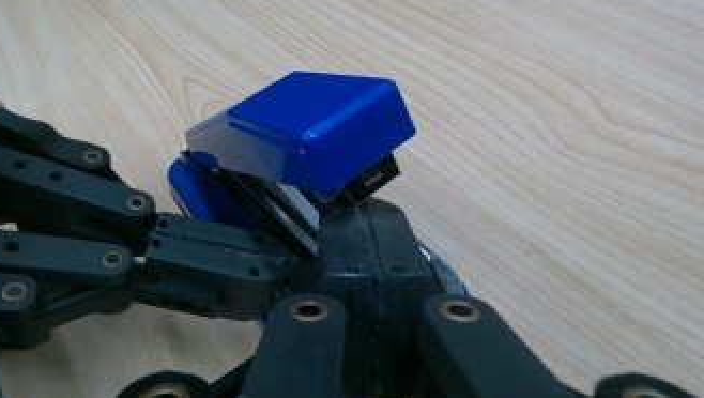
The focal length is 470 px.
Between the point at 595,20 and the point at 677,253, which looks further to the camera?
the point at 595,20

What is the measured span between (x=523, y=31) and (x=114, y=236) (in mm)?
225

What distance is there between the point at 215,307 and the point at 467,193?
0.11 metres

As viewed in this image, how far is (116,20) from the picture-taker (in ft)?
1.02

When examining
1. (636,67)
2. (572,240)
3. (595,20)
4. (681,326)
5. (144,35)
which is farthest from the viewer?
(144,35)

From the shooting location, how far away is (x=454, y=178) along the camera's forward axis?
19.4cm

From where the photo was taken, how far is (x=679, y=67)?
0.735 feet

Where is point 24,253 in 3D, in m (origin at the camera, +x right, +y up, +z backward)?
(-0.078, -0.013, -0.105)

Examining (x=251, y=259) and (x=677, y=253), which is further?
(x=677, y=253)

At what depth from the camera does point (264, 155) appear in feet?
0.30

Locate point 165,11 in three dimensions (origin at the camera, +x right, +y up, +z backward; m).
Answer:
(-0.128, 0.128, -0.310)

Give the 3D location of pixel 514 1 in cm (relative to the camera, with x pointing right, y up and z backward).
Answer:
(9.2, 11.3, -27.4)

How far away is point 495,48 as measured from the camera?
9.71 inches

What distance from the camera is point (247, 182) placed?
0.16 m

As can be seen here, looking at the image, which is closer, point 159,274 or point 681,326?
point 159,274

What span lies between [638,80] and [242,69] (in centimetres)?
19.6

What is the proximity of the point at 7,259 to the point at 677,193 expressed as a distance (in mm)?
215

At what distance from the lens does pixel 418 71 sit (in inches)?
9.46

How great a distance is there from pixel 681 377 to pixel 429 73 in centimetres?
16.2

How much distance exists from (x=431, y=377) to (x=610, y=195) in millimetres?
143

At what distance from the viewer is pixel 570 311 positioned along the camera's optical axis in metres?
0.15

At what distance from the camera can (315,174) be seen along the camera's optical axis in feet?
0.26

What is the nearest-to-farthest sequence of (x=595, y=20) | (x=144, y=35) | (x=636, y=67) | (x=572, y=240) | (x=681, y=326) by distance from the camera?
(x=681, y=326)
(x=572, y=240)
(x=636, y=67)
(x=595, y=20)
(x=144, y=35)
